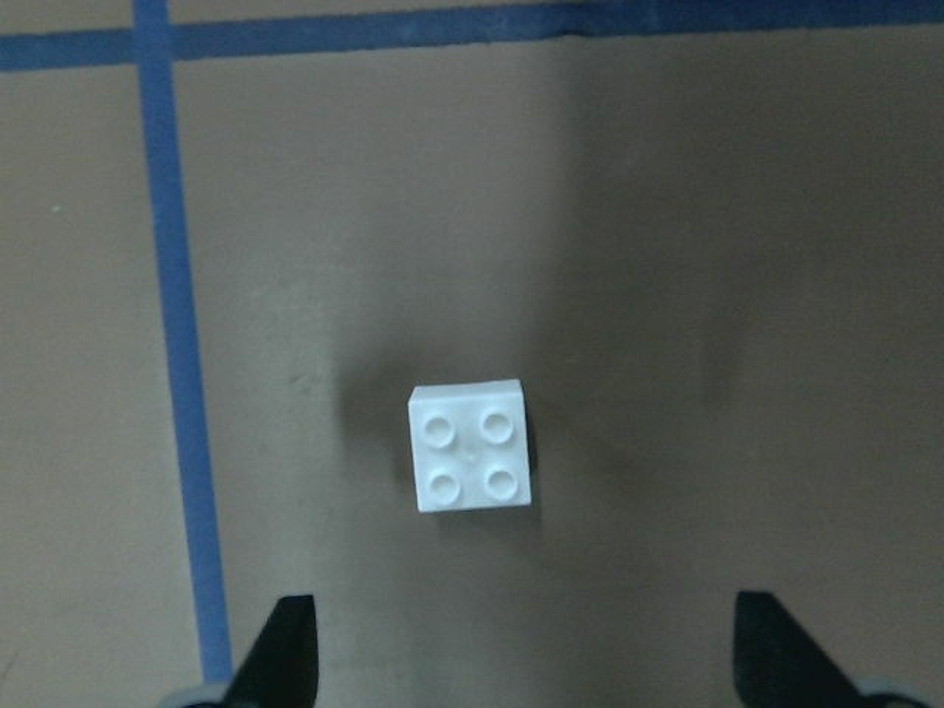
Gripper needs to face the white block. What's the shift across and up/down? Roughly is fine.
left 2 centimetres; up 3 centimetres
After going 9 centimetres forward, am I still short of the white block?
no
